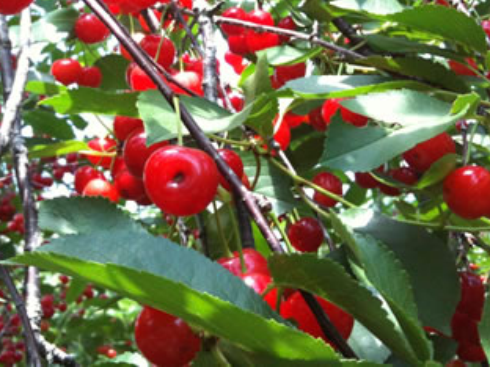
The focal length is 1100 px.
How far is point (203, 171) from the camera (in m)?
0.297
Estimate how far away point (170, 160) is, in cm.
29.9
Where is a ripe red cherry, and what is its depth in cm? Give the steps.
Location: (181, 179)
Edge pixels: (145, 165), (214, 193)
Apparent span = √((214 - 145)² + (193 - 165)²) = 74 px
Actual span ≈ 2.0 cm
Distance = focal length · actual span / apparent span = 1100 · 2.0 / 74 = 29.7 cm
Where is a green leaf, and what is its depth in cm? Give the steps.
Location: (176, 287)
Edge pixels: (54, 240), (333, 353)
Apparent span = √((333 - 54)² + (353 - 240)²) = 301 px
Actual span ≈ 6.6 cm
Distance = focal length · actual span / apparent span = 1100 · 6.6 / 301 = 24.1 cm
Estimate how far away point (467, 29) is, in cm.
37.3
